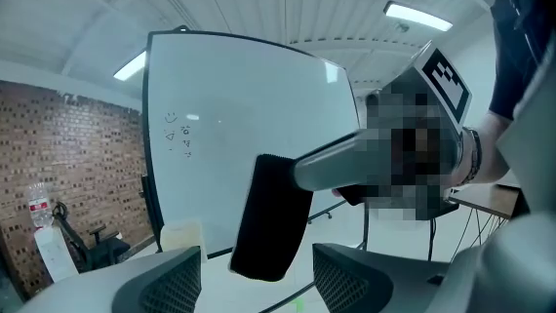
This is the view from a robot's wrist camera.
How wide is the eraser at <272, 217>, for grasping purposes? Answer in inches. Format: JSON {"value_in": 2}
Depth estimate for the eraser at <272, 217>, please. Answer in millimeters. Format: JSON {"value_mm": 123}
